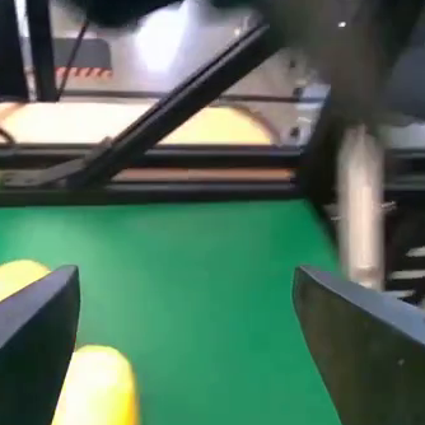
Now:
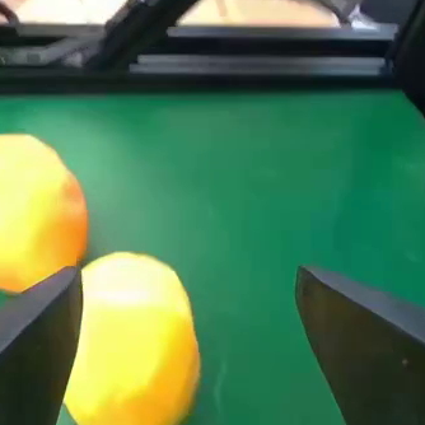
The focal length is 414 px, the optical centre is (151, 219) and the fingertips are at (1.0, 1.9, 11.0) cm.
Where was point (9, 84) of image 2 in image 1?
[11, 198]
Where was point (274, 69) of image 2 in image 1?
[212, 183]
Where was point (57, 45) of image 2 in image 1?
[49, 171]
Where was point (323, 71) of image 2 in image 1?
[248, 183]
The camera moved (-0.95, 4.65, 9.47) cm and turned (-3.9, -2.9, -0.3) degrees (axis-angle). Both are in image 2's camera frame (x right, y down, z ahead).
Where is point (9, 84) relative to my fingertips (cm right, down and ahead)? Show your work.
Match in image 1: (11, 198)
Lens distortion: small
Corrected for the turn = (11, 198) rotated by (3.9, 2.9, 0.3) degrees = (33, 169)
Parallax in y = 169 − 84 = 85 px
Pixels from centre = 169 − 219 = -50 px
Depth = (focal length × move down − pixels from centre × move ahead) ÷ parallax = (414 × 4.65 − (-50) × 9.47) ÷ 85 = (1925.1 − (-473.5)) ÷ 85 = 2398.6 ÷ 85 = 28.2 cm
Right of the camera = (x − centre x) × depth ÷ focal length = (9 − 151) × 28.2 ÷ 414 = -9.7 cm
Down from the camera = (y − centre y) × depth ÷ focal length = (84 − 219) × 28.2 ÷ 414 = -9.2 cm
Offset = (right, down, depth) − fingertips = (-9.7, -9.2, 28.2) − (1.0, 1.9, 11.0) = (-10.7, -11.1, 17.2) cm
Is that point where the fingertips would close? no
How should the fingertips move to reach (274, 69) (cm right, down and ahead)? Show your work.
Match in image 1: (212, 183)
Lens distortion: small
Corrected for the turn = (212, 183) rotated by (3.9, 2.9, 0.3) degrees = (234, 154)
Parallax in y = 154 − 69 = 85 px
Pixels from centre = 154 − 219 = -65 px
Depth = (focal length × move down − pixels from centre × move ahead) ÷ parallax = (414 × 4.65 − (-65) × 9.47) ÷ 85 = (1925.1 − (-615.55)) ÷ 85 = 2540.65 ÷ 85 = 29.9 cm
Right of the camera = (x − centre x) × depth ÷ focal length = (274 − 151) × 29.9 ÷ 414 = 8.9 cm
Down from the camera = (y − centre y) × depth ÷ focal length = (69 − 219) × 29.9 ÷ 414 = -10.8 cm
Offset = (right, down, depth) − fingertips = (8.9, -10.8, 29.9) − (1.0, 1.9, 11.0) = (7.9, -12.7, 18.9) cm
Is that point where the fingertips would close? no
